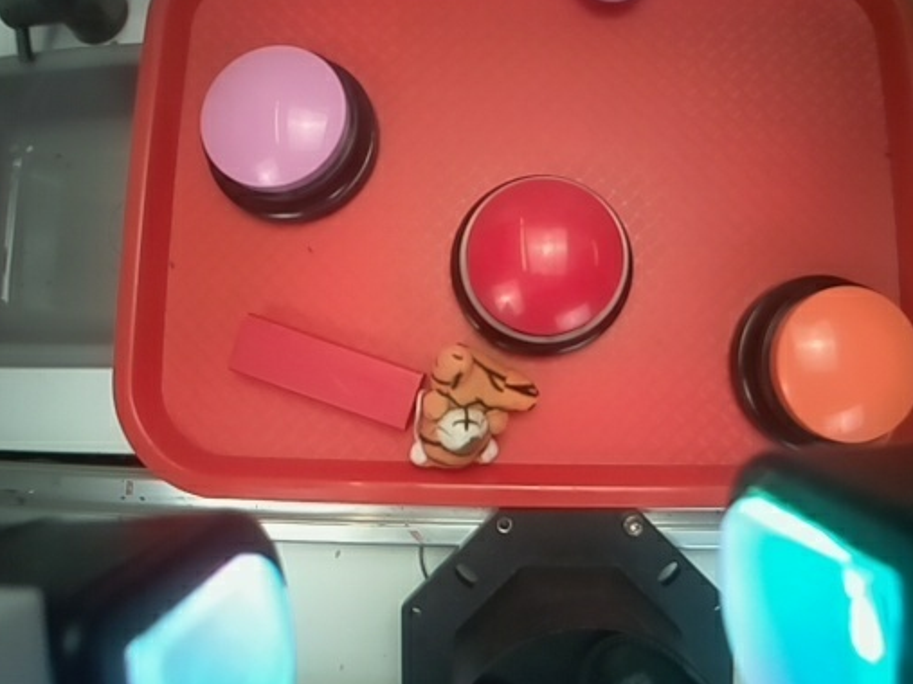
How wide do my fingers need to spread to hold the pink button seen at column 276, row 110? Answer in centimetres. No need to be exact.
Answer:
Around 7 centimetres.
